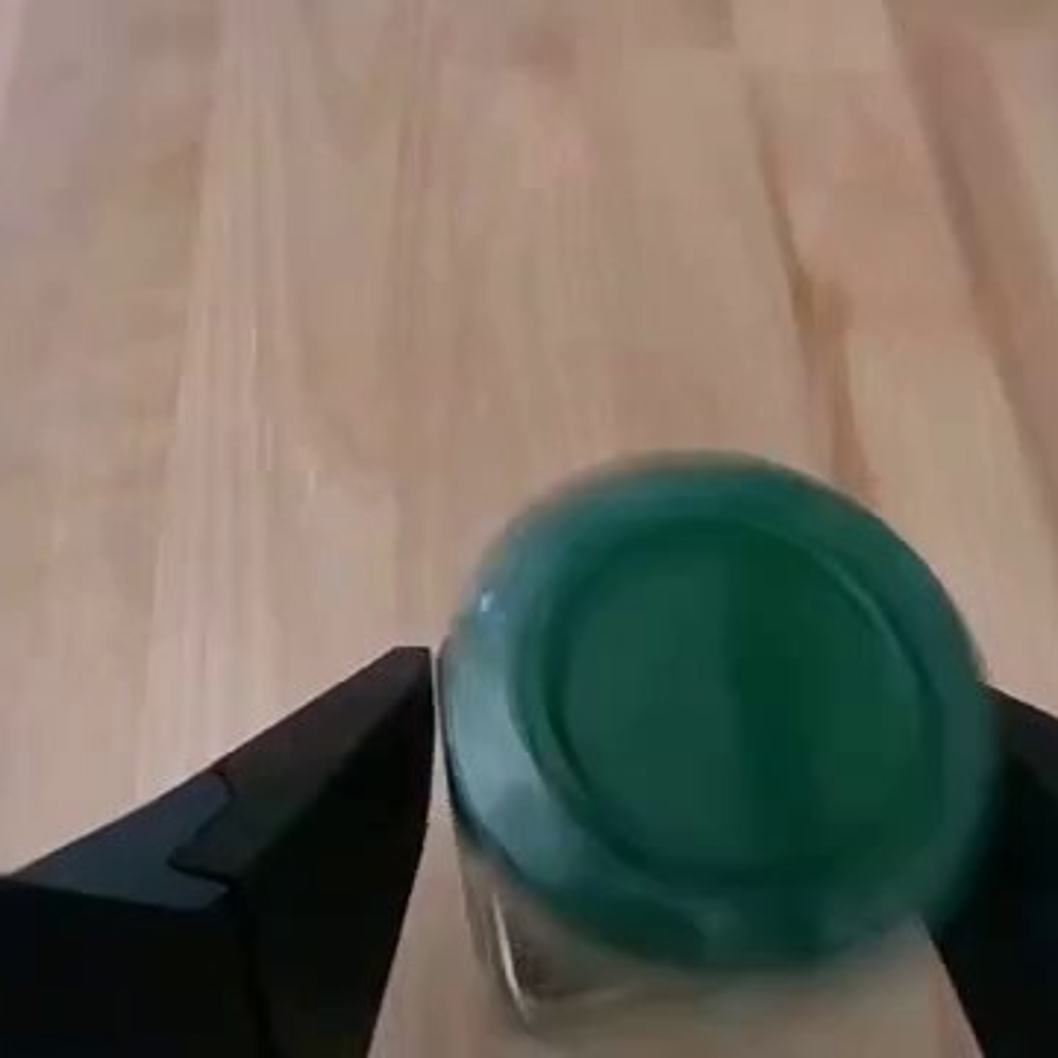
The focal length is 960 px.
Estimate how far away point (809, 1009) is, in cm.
16.3
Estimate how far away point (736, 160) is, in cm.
24.6
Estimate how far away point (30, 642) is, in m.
0.18
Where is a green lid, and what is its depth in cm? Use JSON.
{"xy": [715, 733], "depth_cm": 7.1}
